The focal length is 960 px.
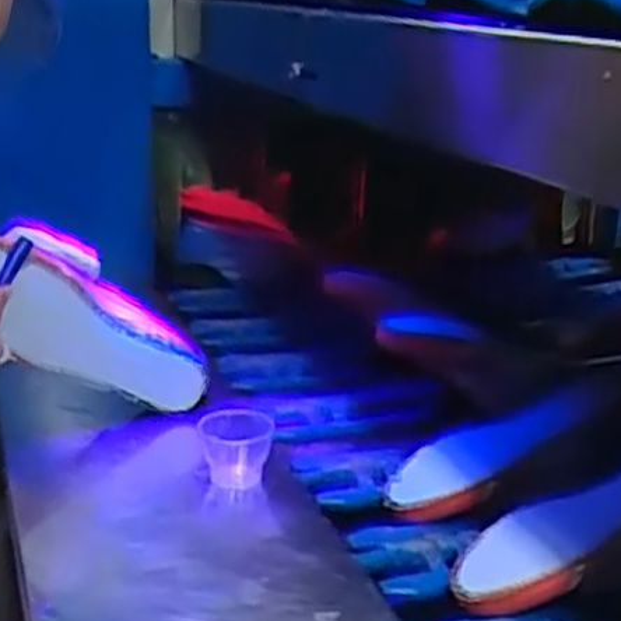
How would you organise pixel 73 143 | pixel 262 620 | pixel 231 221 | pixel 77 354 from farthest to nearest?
pixel 231 221
pixel 73 143
pixel 77 354
pixel 262 620

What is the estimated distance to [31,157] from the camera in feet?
4.802

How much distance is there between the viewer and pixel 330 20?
81.3 centimetres

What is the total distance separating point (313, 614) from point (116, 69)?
0.856m

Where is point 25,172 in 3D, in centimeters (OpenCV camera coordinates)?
(-43.5, -21.1, 147.9)

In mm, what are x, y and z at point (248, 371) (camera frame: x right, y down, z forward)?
(-74, 72, 1145)

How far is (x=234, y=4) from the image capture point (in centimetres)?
108.5

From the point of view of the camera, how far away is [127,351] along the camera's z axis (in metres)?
0.880

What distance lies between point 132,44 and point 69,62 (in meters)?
0.125

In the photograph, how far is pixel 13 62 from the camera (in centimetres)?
139.8

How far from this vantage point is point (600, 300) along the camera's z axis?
141.2cm

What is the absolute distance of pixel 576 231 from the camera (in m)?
1.577

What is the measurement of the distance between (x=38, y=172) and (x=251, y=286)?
370 mm

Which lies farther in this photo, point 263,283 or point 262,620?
point 263,283

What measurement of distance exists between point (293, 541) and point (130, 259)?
2.572 feet

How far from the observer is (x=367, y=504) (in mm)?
878

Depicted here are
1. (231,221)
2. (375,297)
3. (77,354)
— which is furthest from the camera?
(231,221)

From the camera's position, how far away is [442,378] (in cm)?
103.4

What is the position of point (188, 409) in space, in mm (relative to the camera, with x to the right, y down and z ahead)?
(-116, 93, 911)

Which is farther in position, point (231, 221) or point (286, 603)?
point (231, 221)

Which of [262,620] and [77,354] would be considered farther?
[77,354]

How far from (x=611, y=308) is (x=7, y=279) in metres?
0.875

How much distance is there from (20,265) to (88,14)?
0.594 m
